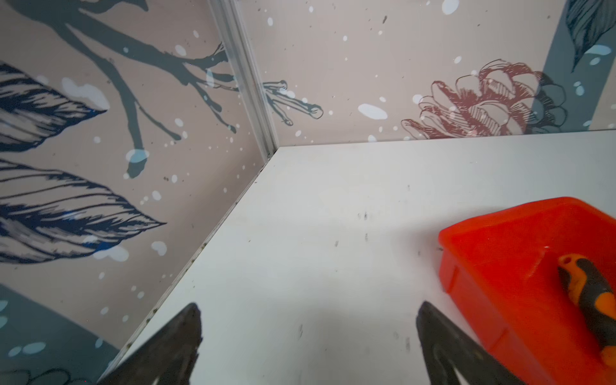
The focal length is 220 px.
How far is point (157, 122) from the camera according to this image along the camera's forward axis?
333 mm

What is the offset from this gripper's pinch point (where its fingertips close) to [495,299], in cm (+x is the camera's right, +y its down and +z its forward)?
(13.1, 2.1, 5.5)

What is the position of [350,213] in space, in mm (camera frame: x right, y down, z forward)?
(66, 36, 324)

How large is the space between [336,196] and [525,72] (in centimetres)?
38.6

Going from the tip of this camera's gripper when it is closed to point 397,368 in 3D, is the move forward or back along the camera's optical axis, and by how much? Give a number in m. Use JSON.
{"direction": "forward", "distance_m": 0.084}

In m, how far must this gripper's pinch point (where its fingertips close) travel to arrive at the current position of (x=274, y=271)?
0.192

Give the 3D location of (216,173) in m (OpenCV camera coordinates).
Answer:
(-0.186, -0.029, 0.444)

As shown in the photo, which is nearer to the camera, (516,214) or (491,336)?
(491,336)

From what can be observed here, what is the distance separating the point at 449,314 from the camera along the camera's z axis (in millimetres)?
200

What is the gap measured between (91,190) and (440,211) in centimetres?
44.4

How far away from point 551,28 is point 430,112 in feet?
0.623

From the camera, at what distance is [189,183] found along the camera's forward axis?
1.271 feet

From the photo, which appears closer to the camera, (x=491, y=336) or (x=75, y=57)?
(x=491, y=336)

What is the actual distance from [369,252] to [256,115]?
41.7cm

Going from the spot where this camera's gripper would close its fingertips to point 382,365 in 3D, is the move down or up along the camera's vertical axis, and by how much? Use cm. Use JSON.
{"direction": "down", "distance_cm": 8.9}

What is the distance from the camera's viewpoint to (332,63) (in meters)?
0.452

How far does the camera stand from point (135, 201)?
30.7 centimetres

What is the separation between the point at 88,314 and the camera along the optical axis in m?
0.259

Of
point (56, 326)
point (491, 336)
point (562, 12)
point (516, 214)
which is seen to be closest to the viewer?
point (491, 336)

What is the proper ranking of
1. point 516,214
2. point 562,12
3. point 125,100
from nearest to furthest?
point 516,214 → point 125,100 → point 562,12

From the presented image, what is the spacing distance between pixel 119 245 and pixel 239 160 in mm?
275

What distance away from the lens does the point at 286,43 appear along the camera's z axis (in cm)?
45.5

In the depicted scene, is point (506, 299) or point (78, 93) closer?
point (506, 299)

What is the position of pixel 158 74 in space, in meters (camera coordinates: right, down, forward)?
(-0.229, -0.164, 0.334)

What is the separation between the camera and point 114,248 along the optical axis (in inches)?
11.17

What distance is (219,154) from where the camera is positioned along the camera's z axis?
0.452 m

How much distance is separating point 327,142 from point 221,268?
37.2 cm
